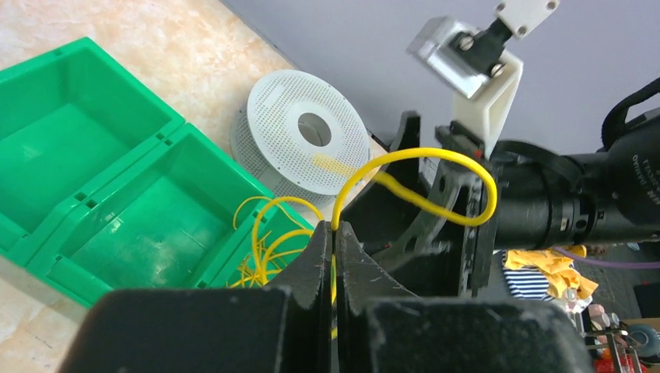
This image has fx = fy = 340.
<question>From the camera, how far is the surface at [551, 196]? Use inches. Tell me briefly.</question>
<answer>Approximately 7.3 inches.</answer>
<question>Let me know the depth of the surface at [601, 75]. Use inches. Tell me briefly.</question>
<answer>Close to 19.8 inches.</answer>
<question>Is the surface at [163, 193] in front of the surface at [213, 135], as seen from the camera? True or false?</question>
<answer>True</answer>
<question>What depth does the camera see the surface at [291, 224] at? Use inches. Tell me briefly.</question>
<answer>Roughly 14.9 inches.</answer>
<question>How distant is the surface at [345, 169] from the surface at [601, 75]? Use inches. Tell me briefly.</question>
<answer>Around 16.4 inches, point to point.</answer>
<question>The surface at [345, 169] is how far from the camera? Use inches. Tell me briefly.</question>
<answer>18.7 inches, roughly.</answer>
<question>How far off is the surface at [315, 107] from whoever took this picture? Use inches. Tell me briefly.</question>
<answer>19.4 inches or so.</answer>
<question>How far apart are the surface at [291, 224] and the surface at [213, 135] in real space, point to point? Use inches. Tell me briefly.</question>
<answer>Around 7.0 inches, point to point.</answer>
